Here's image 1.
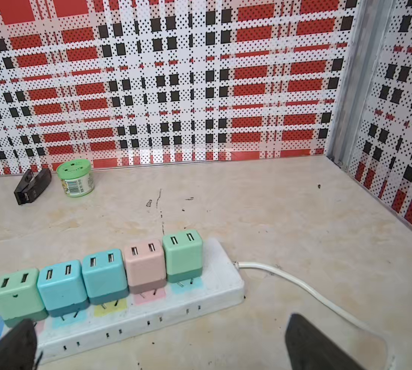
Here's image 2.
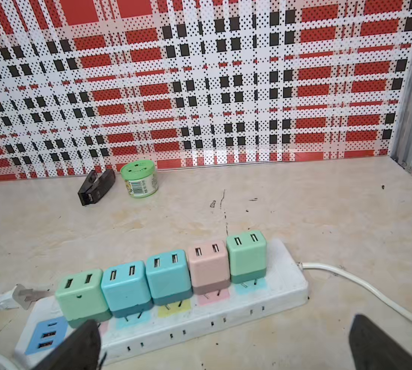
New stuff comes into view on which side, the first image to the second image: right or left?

Left.

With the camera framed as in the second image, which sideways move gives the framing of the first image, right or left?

Right.

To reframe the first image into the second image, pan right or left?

Left.

